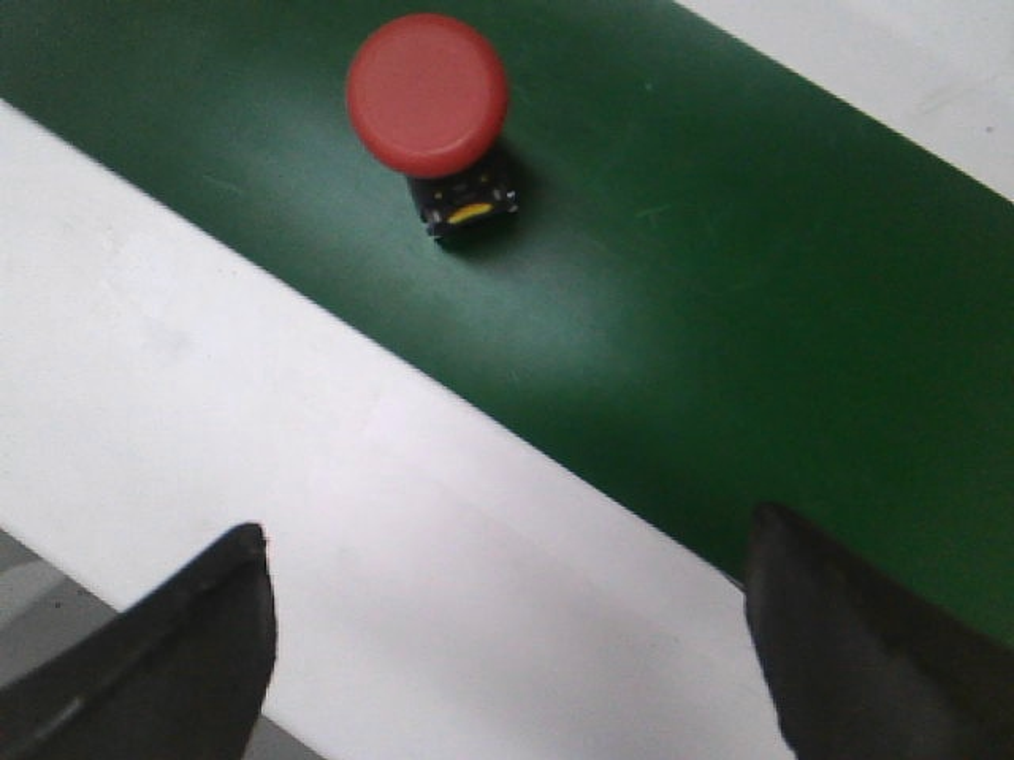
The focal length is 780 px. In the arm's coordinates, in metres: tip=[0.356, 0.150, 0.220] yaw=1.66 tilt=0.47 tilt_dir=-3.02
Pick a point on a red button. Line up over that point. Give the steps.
Red button: at (428, 79)
Where the gripper would land: (526, 496)
Error right in the picture ≈ -0.020 m
Error up in the picture ≈ 0.104 m
Picture right, in the arm's axes = (cos(yaw), sin(yaw)) = (cos(1.66), sin(1.66)) = (-0.089, 0.996)
Picture up, in the arm's axes = (-sin(yaw), cos(yaw)) = (-0.996, -0.089)
Move = error right × picture right + error up × picture up = -0.020 × (-0.089, 0.996) + 0.104 × (-0.996, -0.089) = (-0.102, -0.029) m
Goal = tip + move = (0.356, 0.150) + (-0.102, -0.029) = (0.254, 0.121) m
Distance to move = √((-0.102)² + (-0.029)²) = 0.106 m
Lined up to begin with (within 0.02 m)? 0.106 ≥ 0.02, so no
